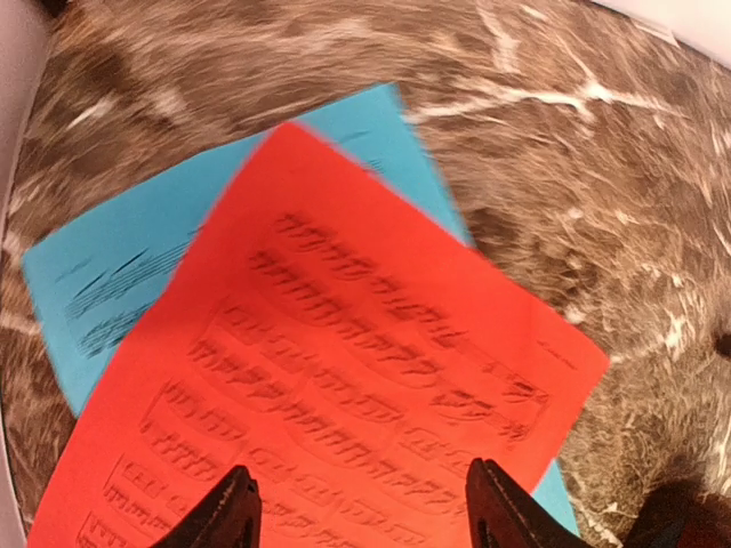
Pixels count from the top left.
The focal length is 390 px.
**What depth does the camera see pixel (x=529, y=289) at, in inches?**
7.0 inches.

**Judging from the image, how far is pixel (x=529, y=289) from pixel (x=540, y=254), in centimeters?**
1.9 centimeters.

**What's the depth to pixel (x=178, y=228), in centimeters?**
16.5 centimeters.

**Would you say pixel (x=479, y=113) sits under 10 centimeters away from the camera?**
No.

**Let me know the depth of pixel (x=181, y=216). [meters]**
0.166 meters.

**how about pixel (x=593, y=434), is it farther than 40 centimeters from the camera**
No.

